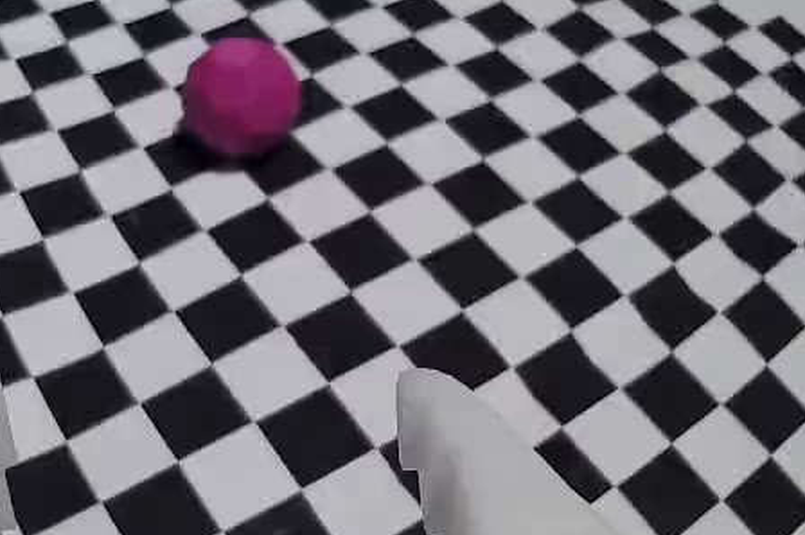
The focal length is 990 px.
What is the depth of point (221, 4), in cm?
33.7
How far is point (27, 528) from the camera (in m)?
0.205
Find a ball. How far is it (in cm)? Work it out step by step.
Pixel: (241, 94)
Edge pixels: (182, 99), (302, 99)
Apparent size = 302 - 182 = 120 px
Physical size ~ 3.4 cm
Depth = focal length * physical size / apparent size = 990 * 3.4 / 120 = 28.1 cm
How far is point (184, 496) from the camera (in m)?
0.211
